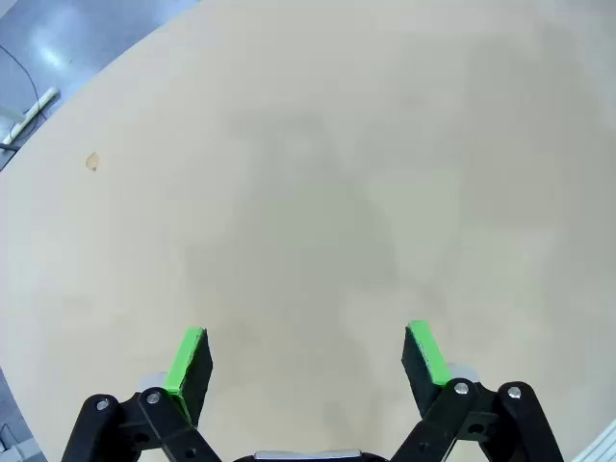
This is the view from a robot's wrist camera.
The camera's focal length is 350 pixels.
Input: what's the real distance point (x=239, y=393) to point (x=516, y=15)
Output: ~45.4 cm.
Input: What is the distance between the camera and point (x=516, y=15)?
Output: ~26.9 cm.
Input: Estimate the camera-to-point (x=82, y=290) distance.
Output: ~27.7 cm.
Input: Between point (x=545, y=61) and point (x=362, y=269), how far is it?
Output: ~28.3 cm.
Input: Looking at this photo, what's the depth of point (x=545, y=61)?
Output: ~26.1 cm.
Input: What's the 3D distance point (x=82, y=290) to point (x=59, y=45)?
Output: ~205.0 cm.
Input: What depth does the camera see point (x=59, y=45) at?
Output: ~143.2 cm.
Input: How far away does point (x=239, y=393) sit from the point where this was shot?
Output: ~25.4 cm.
